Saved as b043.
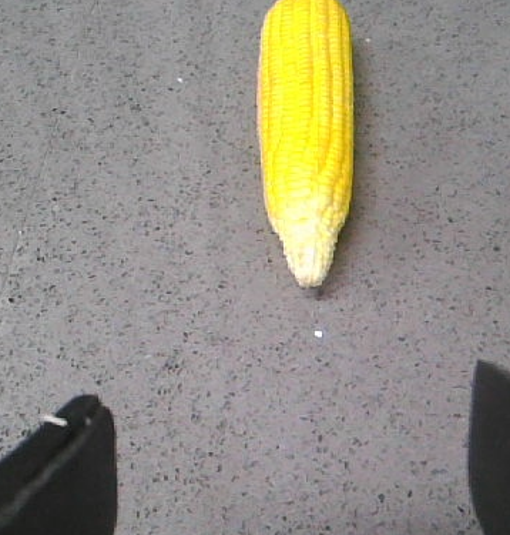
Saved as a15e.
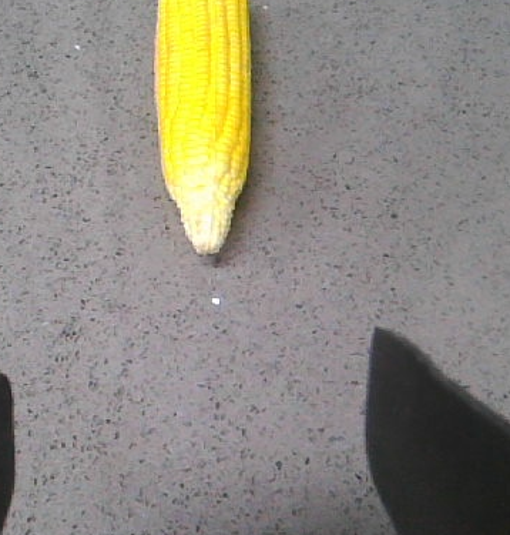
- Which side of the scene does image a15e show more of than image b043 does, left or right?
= right
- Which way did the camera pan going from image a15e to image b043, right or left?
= left
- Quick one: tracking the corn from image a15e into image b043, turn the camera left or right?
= right
